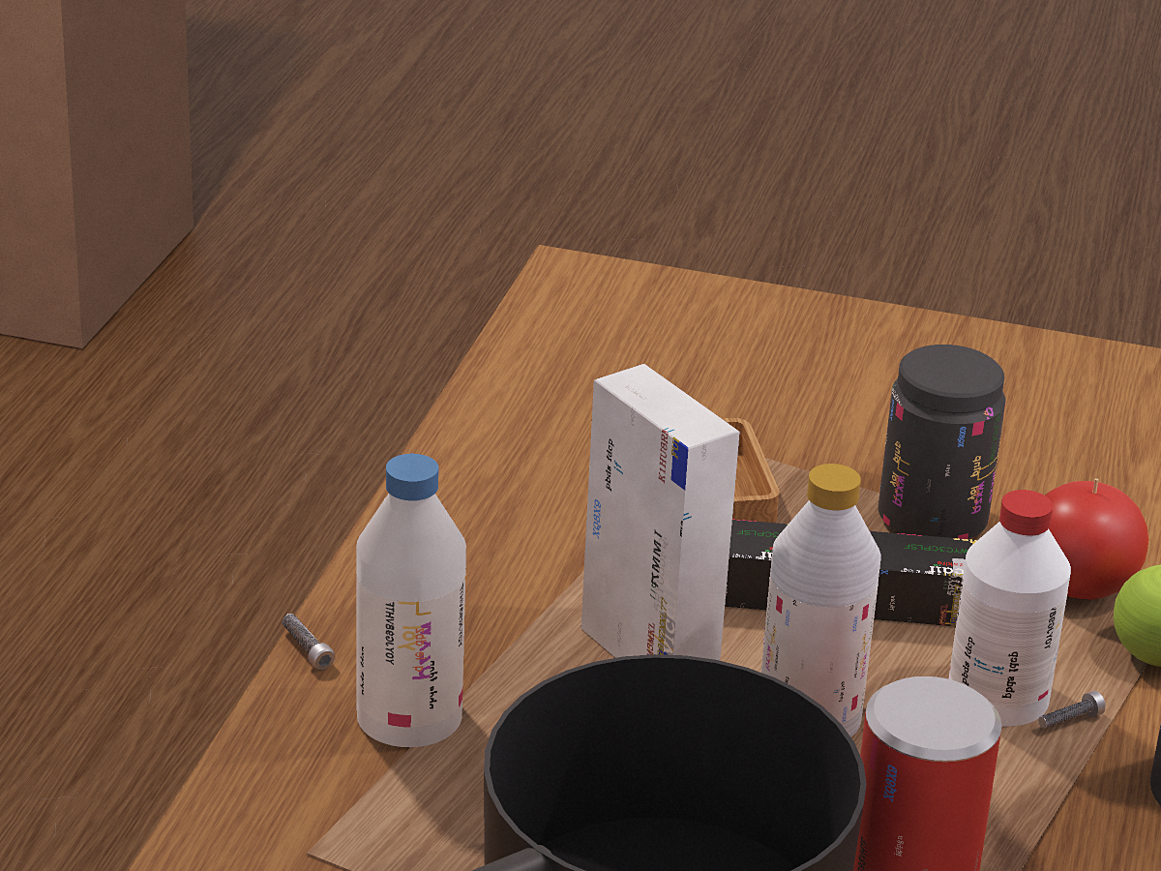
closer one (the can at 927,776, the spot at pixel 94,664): The can at 927,776.
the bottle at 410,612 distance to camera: 5.0 feet.
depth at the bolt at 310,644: 5.4 feet.
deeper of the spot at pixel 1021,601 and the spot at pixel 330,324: The spot at pixel 330,324.
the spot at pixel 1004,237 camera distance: 13.0 feet.
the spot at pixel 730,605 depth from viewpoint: 5.7 feet.
